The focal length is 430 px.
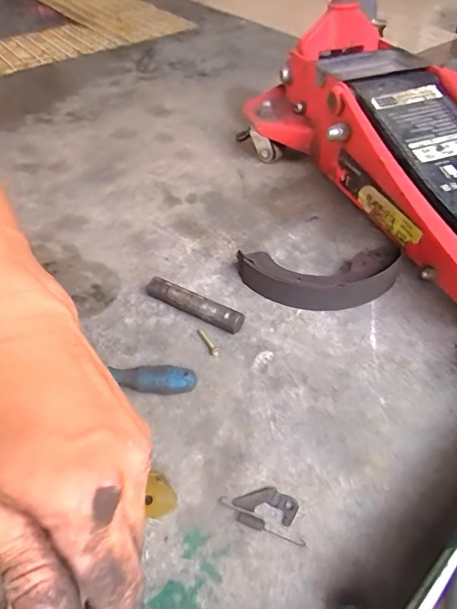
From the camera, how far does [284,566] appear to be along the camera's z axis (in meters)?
0.34

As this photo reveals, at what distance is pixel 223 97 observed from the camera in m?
0.92

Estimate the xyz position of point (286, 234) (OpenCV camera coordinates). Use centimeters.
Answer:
(8.3, -10.0, 61.1)

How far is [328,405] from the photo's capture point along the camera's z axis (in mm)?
426

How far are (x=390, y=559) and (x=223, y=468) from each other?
0.15 m

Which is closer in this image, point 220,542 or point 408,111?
point 220,542

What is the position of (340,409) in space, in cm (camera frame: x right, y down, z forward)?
(11.1, 10.4, 42.3)

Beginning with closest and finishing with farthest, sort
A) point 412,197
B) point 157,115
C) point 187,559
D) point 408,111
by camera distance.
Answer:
point 187,559, point 412,197, point 408,111, point 157,115

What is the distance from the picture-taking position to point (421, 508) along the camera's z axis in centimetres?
36.1

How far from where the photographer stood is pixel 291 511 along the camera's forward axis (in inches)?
14.13

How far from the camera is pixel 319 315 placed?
507mm

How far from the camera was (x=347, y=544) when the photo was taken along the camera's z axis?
34.4cm

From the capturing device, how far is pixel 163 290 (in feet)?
1.69

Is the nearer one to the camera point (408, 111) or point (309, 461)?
point (309, 461)

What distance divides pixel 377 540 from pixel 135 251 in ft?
1.45

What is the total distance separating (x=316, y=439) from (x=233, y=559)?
12.5cm

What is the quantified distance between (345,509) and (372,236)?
375 mm

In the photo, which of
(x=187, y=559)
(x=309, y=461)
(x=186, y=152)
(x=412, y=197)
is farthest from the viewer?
(x=186, y=152)

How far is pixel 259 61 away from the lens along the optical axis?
112.2 cm

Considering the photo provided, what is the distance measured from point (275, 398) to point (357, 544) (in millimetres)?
144

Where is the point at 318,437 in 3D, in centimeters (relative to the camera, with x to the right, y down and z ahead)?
(8.4, 12.6, 40.2)

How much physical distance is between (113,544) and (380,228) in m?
0.54

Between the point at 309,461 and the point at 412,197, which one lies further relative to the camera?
the point at 412,197
